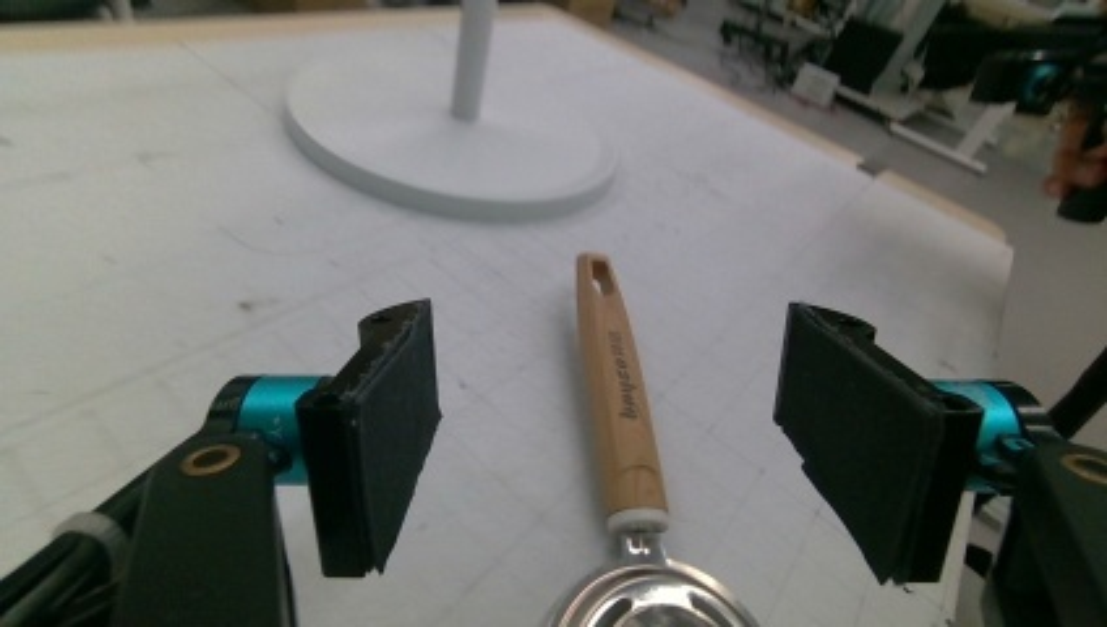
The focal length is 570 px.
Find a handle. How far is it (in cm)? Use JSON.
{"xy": [635, 502], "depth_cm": 17.6}
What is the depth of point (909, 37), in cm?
291.6
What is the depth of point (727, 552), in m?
0.189
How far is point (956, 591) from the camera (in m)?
0.198
